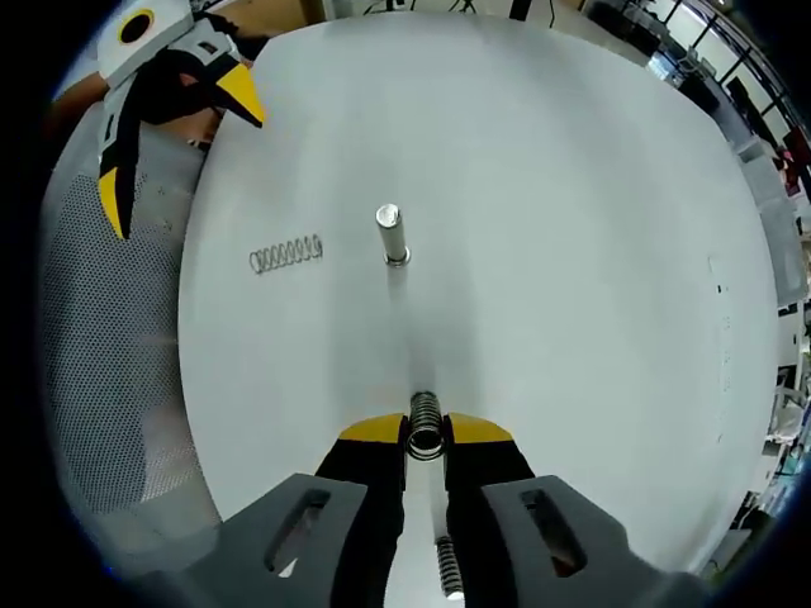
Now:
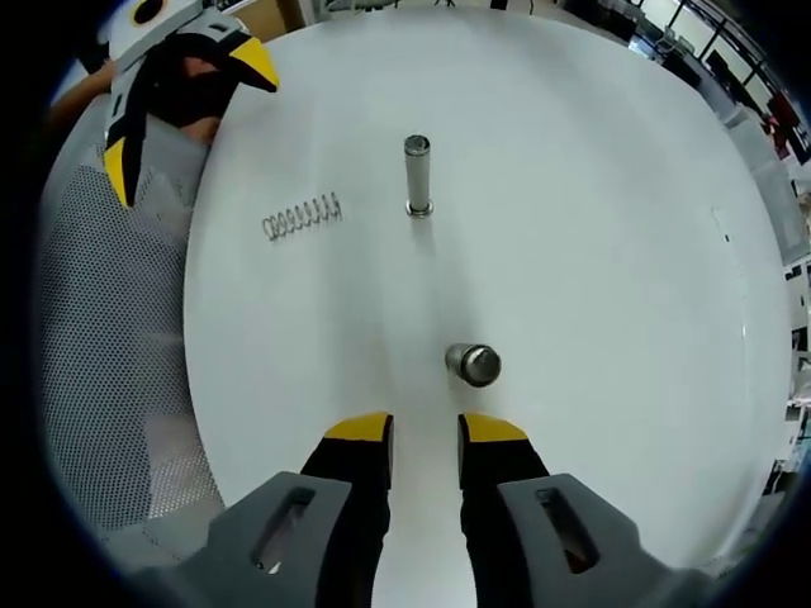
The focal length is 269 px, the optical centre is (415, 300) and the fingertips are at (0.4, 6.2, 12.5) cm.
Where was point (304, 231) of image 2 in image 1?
[288, 269]
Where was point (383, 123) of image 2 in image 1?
[380, 152]
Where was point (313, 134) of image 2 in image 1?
[304, 161]
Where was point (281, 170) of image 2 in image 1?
[273, 199]
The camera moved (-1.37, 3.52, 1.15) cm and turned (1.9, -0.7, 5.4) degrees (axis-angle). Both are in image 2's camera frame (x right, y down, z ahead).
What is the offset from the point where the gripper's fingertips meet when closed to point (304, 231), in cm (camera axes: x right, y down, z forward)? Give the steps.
Match in image 1: (288, 269)
Lens distortion: small
With the camera's turn undone = (288, 269) rotated by (-1.9, 0.7, -5.4) degrees = (290, 290)
Disparity in y = 290 - 231 = 59 px
Pixels from centre = 290 - 300 = -10 px
Depth = (focal length * move down - pixels from centre * move ahead) / disparity = (269 * 3.52 - (-10) * 1.15) / 59 = (946.88 - (-11.5)) / 59 = 958.38 / 59 = 16.2 cm
Right of the camera ≈ -7.3 cm
Down from the camera ≈ -4.5 cm
Offset = (right, down, depth) - fingertips = (-7.3, -4.5, 16.2) - (0.4, 6.2, 12.5) = (-7.7, -10.7, 3.7) cm
Between the fingers? no
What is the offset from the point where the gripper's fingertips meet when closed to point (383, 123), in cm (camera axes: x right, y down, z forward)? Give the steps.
Match in image 1: (380, 152)
Lens distortion: too large to triangulate
Depth ≈ 17.4 cm
Right of the camera ≈ -2.5 cm
Down from the camera ≈ -13.6 cm
Offset = (right, down, depth) - fingertips = (-2.5, -13.6, 17.4) - (0.4, 6.2, 12.5) = (-2.9, -19.8, 4.9) cm
Between the fingers? no
